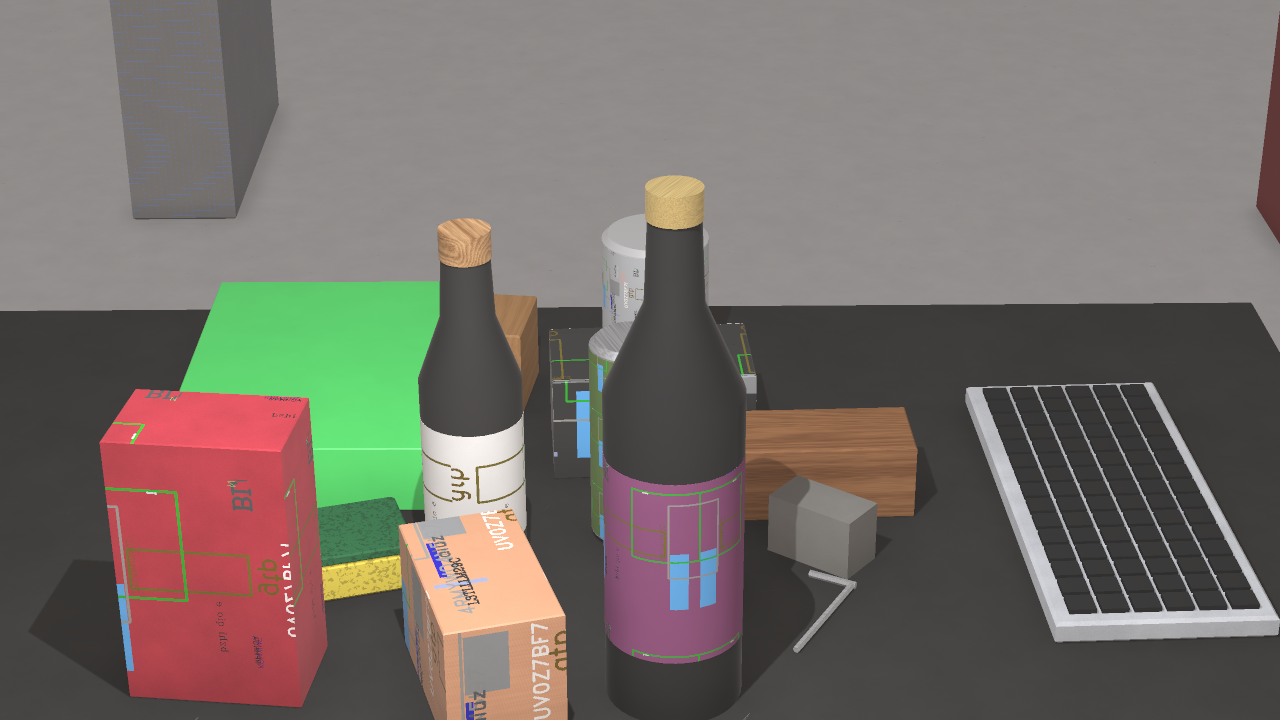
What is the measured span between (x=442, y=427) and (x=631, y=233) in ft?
1.04

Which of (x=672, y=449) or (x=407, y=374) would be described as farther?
(x=407, y=374)

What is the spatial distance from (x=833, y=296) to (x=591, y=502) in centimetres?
245.4

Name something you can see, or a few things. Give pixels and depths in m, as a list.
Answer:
- keyboard (1115, 516): 1.449 m
- block (822, 526): 1.413 m

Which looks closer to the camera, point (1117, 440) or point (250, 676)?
point (250, 676)

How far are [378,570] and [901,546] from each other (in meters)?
0.32

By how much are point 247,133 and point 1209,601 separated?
10.431 feet

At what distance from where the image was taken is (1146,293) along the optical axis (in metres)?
3.88

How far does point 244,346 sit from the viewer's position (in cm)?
160.5

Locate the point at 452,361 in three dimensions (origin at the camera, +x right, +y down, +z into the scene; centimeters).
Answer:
(-10.6, 0.1, 132.6)

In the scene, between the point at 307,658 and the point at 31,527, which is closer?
the point at 307,658

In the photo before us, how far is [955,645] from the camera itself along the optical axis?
1.35 metres

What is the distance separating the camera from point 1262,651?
134.4 cm

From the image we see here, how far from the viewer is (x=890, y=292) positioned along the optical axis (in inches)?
153.17

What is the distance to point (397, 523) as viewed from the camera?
4.652 ft

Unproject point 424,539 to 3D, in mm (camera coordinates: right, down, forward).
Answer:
(-120, 100, 1307)

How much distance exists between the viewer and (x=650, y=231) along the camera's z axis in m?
1.19

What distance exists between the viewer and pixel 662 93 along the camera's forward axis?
4.76 m
